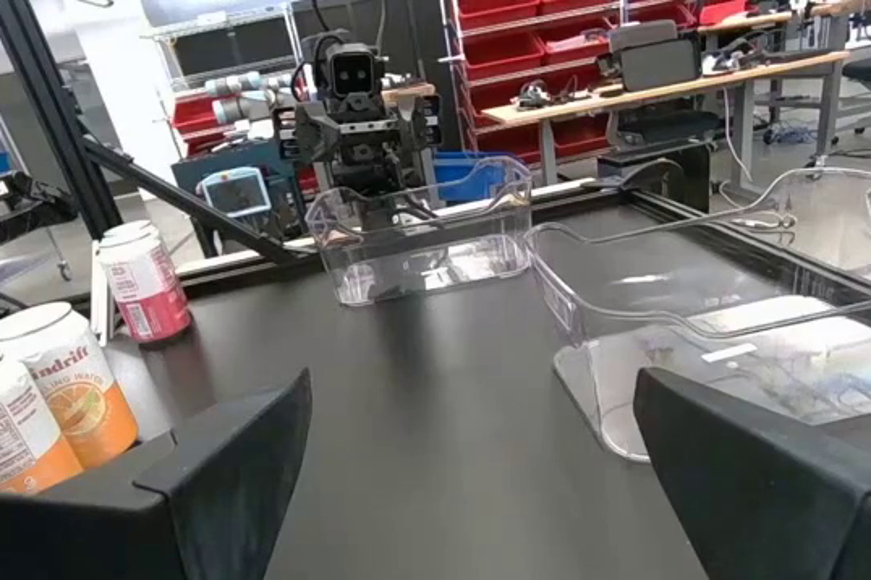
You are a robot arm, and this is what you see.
* **longest extent of the pink can at column 135, row 258:** 14.2 centimeters
* **range to the orange can at column 44, row 337:** 35.7 centimeters
